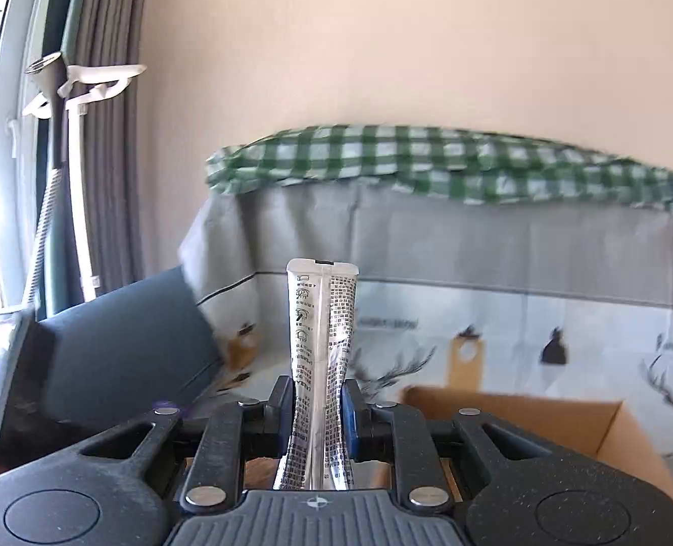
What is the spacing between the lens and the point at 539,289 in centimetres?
59.8

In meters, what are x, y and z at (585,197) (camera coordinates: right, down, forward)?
(0.452, -0.145, 0.569)

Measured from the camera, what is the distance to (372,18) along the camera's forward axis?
74.3 centimetres

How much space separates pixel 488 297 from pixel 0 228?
1.288m

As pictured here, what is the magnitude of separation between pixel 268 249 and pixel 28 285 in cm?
53.8

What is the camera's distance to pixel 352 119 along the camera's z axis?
79.1 cm

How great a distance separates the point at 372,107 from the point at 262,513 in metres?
0.835

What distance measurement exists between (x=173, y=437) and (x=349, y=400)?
0.051 m

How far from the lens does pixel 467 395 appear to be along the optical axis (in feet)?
1.241

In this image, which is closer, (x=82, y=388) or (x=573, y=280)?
(x=82, y=388)

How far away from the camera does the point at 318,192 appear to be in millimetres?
684

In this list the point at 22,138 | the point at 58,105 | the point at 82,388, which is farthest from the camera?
the point at 22,138

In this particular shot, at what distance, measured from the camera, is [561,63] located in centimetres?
64.0

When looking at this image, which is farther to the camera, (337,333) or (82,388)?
(82,388)

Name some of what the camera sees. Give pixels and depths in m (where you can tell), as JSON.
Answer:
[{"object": "silver snack packet", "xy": [319, 343], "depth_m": 0.118}, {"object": "box", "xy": [524, 417]}, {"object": "curtain", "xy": [109, 137], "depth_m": 0.857}]

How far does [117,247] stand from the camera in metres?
0.943

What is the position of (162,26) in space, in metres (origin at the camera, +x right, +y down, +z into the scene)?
(-0.504, -0.753, 0.868)

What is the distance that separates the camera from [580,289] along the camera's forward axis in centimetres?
57.8
